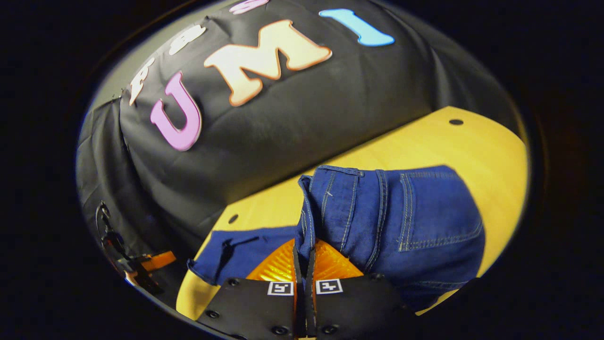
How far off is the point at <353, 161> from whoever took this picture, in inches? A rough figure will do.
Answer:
approximately 17in
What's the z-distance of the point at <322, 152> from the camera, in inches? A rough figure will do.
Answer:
approximately 19in
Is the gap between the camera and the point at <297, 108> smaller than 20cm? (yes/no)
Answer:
no
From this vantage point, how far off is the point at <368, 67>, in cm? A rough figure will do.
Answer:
approximately 33cm
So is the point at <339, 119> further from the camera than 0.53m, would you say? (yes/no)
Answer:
no
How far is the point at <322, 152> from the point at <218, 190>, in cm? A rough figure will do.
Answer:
approximately 45cm
